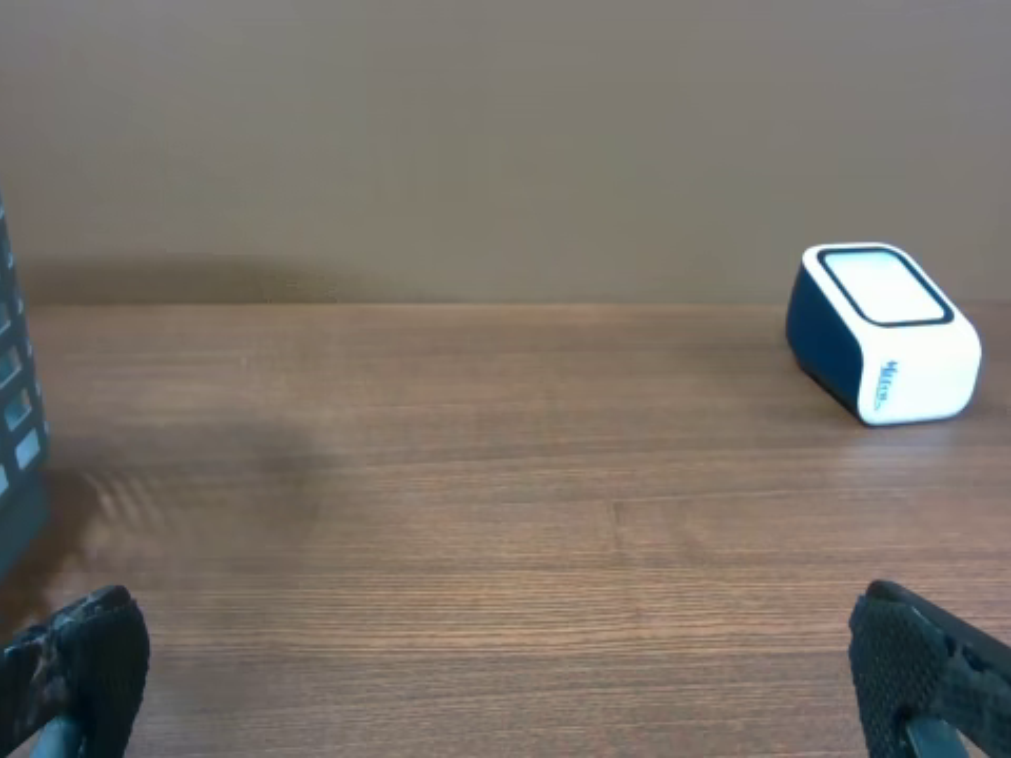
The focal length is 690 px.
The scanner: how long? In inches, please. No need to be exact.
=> 6 inches
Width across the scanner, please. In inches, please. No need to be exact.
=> 4 inches
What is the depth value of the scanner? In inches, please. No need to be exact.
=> 17 inches
